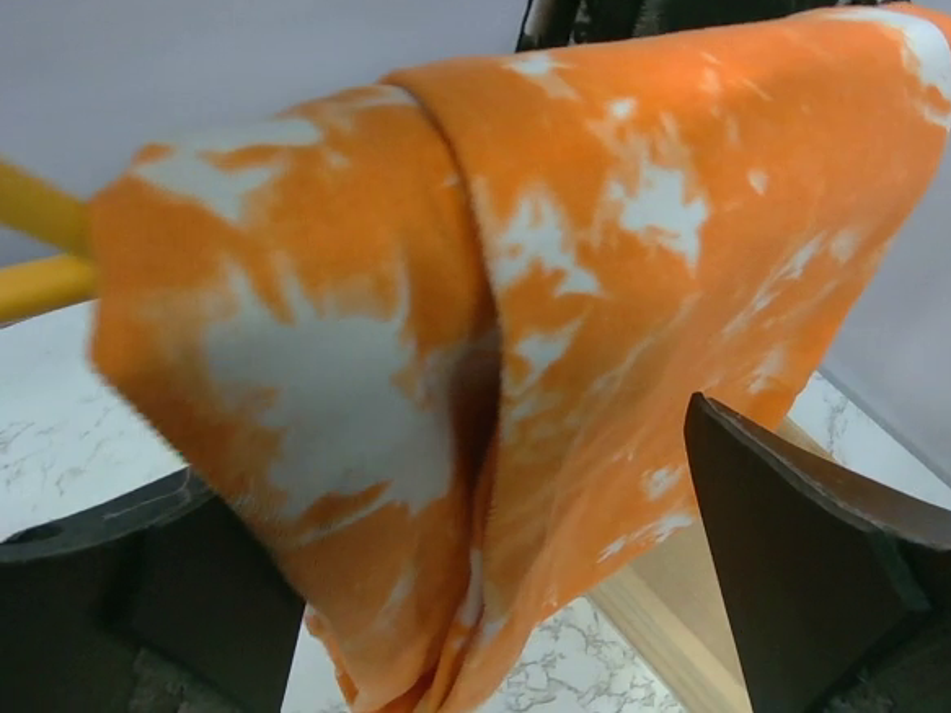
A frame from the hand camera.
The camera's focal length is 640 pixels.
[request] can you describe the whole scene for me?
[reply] a piece of orange fabric with splotchy white patches fills most of the view, draped and folded over itself. two dark gripper fingers come in from the lower left and lower right, and yellow rod-like shapes poke in at the left edge. behind it there's a white surface with grey marbling, a tan wooden-looking piece and a plain pale grey wall.
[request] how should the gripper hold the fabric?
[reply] pinch a fold or edge gently
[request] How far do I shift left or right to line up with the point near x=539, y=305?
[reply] 0.5 cm right
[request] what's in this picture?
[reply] an orange and white tie-dye style cloth hangs in front of the camera, above a white marbled surface, with dark gripper fingers at the lower edges.
